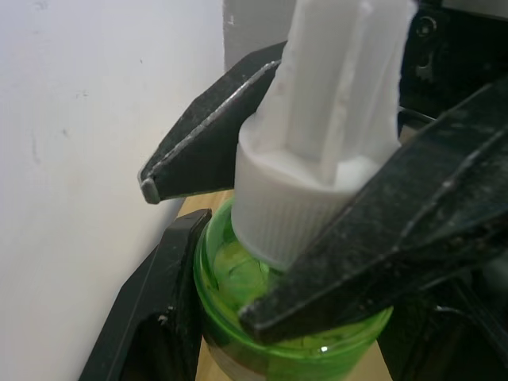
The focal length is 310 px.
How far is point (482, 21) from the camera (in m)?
0.079
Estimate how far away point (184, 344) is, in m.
0.061
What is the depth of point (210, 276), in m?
0.064
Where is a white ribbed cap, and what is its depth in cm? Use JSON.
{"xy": [282, 174], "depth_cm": 5.1}
